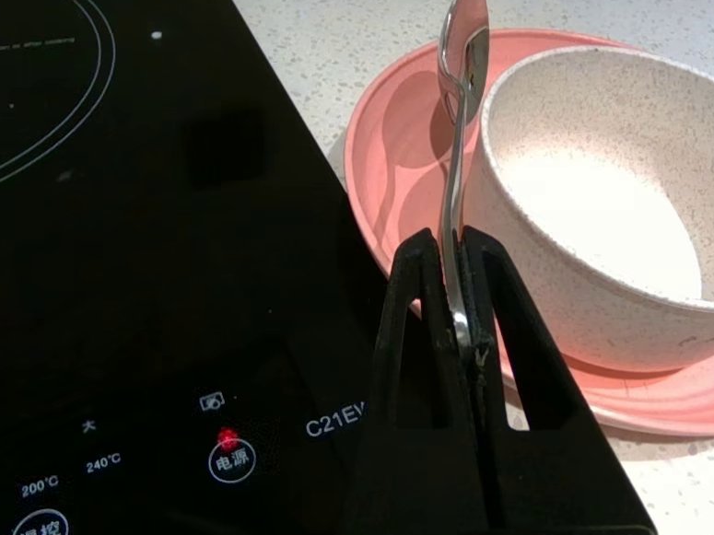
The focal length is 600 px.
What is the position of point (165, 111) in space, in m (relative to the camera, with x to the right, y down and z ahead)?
(-0.076, -0.062, 0.247)

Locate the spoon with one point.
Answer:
(462,101)

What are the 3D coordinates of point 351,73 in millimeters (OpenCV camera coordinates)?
(-2, -92, 287)

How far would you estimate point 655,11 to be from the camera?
365 mm

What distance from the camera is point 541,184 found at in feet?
0.778

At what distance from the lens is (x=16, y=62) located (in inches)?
10.18

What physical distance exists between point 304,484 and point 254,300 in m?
0.062

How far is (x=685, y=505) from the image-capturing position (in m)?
0.172

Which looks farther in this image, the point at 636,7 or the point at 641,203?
the point at 636,7

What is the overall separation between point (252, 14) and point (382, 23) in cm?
6.6

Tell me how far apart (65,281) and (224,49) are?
5.44 inches

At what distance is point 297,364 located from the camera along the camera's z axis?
0.179 m

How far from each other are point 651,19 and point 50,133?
13.21 inches

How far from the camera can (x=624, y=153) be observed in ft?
0.777

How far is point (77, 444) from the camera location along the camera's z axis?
15.9 cm

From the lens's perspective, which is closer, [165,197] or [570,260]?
[570,260]

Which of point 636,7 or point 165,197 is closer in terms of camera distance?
point 165,197

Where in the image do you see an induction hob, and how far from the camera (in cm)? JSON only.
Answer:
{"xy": [40, 222], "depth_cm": 20.6}

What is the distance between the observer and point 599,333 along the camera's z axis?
0.166 meters

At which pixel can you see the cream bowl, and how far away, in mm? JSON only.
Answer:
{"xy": [656, 213], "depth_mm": 232}
